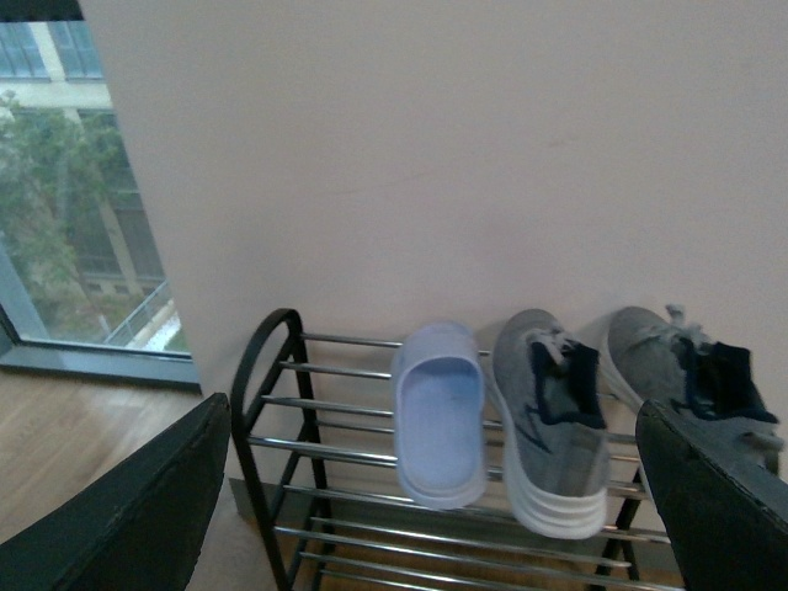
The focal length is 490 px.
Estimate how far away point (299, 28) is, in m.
0.488
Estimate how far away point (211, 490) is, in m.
0.089
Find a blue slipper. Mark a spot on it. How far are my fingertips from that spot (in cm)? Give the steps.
Where the fingertips would meet: pixel (432, 411), depth ≈ 10.0 cm
Blue slipper: pixel (440, 414), depth ≈ 49.0 cm
Ahead = object depth − fingertip depth = 49.0 − 10.0 = 39.0 cm
Right of the fingertips ≈ 3.8 cm
Down from the fingertips ≈ 9.0 cm
Straight-line distance = √(ahead² + right² + down²) = √(39.0² + 3.8² + 9.0²) = 40.2 cm
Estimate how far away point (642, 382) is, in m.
0.467
